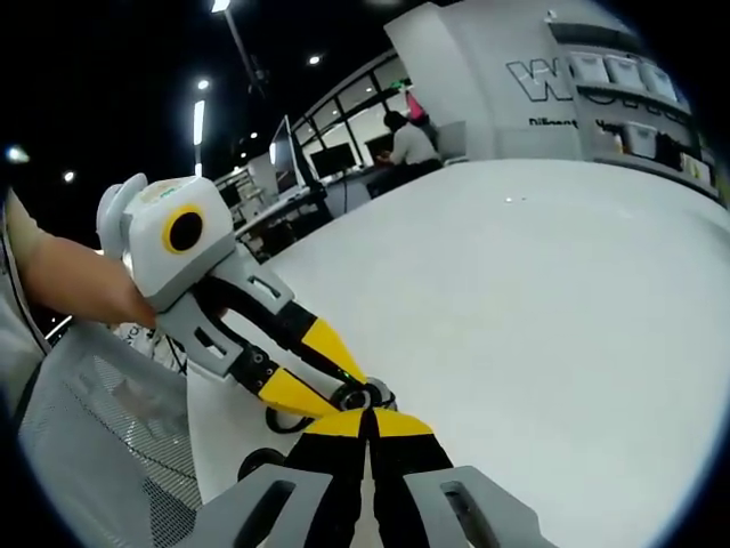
**Is the separation between the point at (276, 234) and the camera under 1000 mm? Answer yes or no.**
No.

**Estimate the distance between the camera and the point at (322, 314). Give it in millimetres.**
269 mm.

**What is the distance between the point at (276, 272) and the point at (276, 234), measured point to point? Give it in millimetres.**
2987 mm.

**What's the z-distance of the point at (258, 177) from the camera? Give it in millimetres.**
4470 mm.

